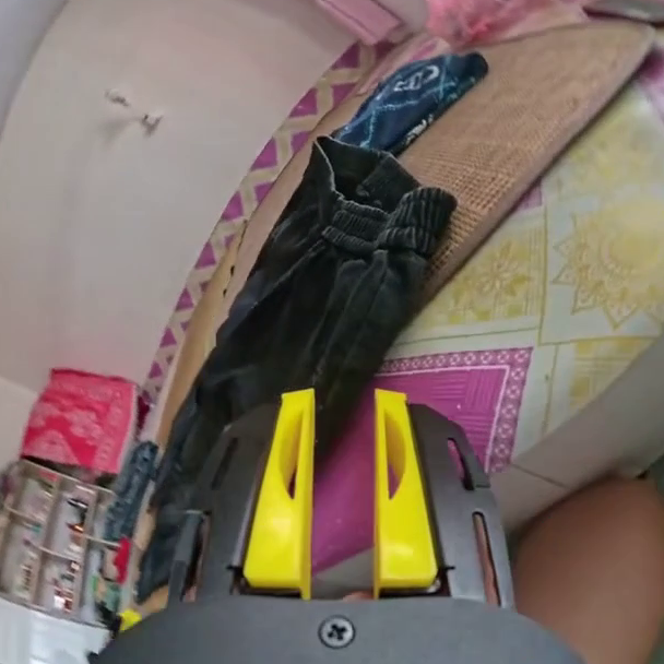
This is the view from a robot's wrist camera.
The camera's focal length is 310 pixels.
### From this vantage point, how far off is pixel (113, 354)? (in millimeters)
Maybe 2734 mm.

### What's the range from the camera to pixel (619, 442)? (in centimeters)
Estimated at 17.8 cm.

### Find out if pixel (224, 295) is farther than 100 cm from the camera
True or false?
True.

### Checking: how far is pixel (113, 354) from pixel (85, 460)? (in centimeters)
Estimated: 108.3 cm.

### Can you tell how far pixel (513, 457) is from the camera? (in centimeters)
Close to 19.5 cm.

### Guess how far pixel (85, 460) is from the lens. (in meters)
It's about 2.202 m away.

